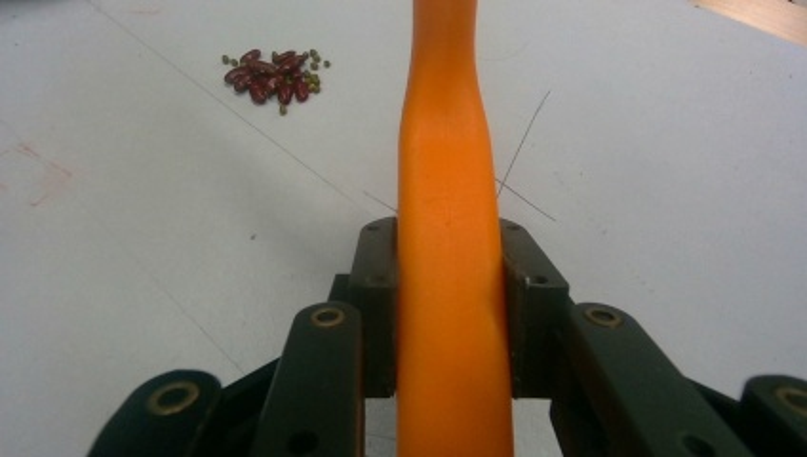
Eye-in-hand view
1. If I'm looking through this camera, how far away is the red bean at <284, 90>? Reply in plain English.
Roughly 0.248m.
